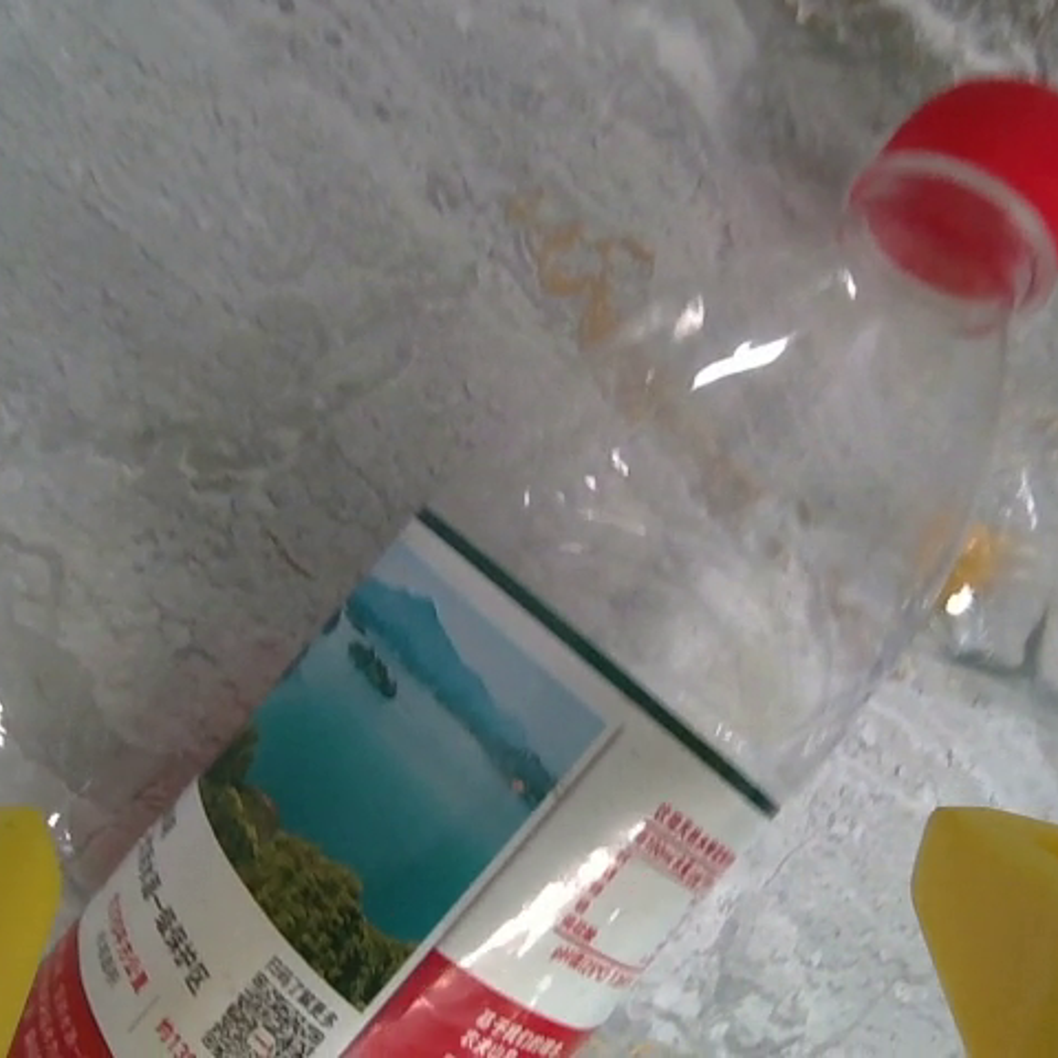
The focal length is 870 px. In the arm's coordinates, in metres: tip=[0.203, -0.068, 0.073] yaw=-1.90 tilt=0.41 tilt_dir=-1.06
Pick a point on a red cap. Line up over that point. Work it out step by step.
Red cap: at (1021, 131)
Where the gripper would land: (472, 836)
Gap right in the image ≈ 0.080 m
Gap up in the image ≈ 0.084 m
Image right, in the arm's axes = (cos(yaw), sin(yaw)) = (cos(-1.90), sin(-1.90)) = (-0.323, -0.946)
Image up, in the arm's axes = (-sin(yaw), cos(yaw)) = (0.946, -0.323)
Move = gap right × image right + gap up × image up = 0.080 × (-0.323, -0.946) + 0.084 × (0.946, -0.323) = (0.054, -0.103) m
Goal = tip + move = (0.203, -0.068) + (0.054, -0.103) = (0.257, -0.171) m
Length of the move = √(0.054² + (-0.103)²) = 0.116 m
Lined up already (within 0.02 m)? 0.116 ≥ 0.02, so no
